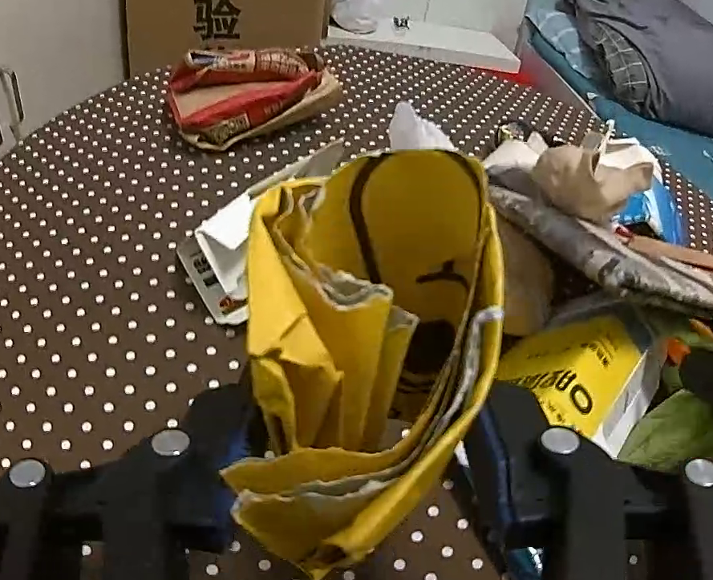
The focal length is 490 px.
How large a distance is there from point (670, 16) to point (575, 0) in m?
0.359

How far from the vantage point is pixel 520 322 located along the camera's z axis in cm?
18.7

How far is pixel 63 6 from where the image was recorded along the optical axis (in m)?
0.635

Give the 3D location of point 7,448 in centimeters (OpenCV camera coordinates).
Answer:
(-13.2, 6.6, 14.8)

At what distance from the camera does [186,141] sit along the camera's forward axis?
29.8 centimetres

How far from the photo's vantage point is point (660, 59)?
1.079 m

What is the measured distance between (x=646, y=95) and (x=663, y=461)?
1.326 m

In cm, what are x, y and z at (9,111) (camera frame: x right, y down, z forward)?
(-51.6, -24.2, 56.1)

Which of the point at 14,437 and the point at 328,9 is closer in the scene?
the point at 14,437

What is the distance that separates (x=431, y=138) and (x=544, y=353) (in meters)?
0.112

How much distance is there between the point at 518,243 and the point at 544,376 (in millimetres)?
59

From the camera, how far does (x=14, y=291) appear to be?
0.646ft

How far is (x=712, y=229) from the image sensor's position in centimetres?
31.2

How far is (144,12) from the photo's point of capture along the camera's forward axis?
0.875 m

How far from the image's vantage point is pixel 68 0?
64.4 centimetres

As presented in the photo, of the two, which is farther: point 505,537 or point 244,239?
point 244,239

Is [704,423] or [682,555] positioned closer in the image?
[682,555]

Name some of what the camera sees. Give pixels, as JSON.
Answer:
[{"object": "yellow bag", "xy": [374, 330]}]
